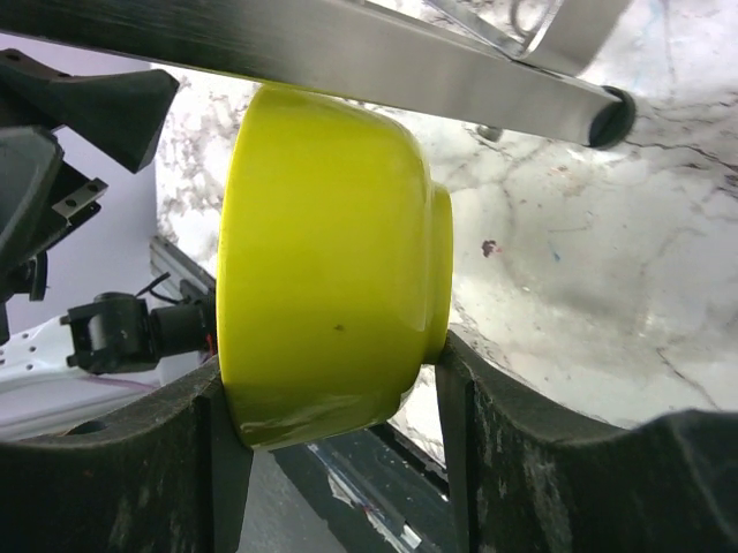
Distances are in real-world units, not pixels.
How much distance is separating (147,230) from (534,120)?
2.529 feet

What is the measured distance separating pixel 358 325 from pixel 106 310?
1.591ft

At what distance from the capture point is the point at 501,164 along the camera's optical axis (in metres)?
0.220

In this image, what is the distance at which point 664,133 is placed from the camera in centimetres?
16.4

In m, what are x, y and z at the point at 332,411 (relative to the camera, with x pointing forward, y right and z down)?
(0.109, -0.010, 0.032)

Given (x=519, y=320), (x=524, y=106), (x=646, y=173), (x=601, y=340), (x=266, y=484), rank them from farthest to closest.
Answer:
1. (x=266, y=484)
2. (x=519, y=320)
3. (x=601, y=340)
4. (x=646, y=173)
5. (x=524, y=106)

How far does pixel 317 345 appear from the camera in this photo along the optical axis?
98mm

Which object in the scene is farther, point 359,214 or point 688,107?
point 688,107

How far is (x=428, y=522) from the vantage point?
0.292 m

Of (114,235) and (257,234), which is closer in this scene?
(257,234)

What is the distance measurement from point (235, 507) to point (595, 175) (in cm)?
17.7

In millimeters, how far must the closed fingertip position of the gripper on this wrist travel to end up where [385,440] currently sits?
197

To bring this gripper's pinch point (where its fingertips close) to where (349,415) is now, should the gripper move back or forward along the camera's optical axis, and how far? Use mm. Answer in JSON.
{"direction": "back", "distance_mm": 37}

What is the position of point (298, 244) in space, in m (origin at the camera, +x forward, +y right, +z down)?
(0.095, -0.016, -0.007)

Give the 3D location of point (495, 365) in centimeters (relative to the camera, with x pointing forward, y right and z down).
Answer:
(23.7, 6.4, 4.5)

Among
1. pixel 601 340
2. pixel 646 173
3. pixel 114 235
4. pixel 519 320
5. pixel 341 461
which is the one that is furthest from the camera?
pixel 114 235

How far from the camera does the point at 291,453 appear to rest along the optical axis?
43.8cm

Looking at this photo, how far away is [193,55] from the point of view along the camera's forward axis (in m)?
0.082

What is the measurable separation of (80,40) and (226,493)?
0.294ft

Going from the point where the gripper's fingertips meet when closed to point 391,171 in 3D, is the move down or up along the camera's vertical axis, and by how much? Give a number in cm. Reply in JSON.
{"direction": "up", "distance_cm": 4.4}

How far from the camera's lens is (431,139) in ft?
0.831

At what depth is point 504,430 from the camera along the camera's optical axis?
0.228 ft

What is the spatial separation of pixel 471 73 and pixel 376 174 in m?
0.043

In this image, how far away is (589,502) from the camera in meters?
0.048

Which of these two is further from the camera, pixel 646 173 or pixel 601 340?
pixel 601 340

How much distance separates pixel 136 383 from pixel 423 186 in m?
0.847

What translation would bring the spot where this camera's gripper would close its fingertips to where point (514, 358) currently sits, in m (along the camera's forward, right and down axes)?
(0.078, 0.077, 0.020)
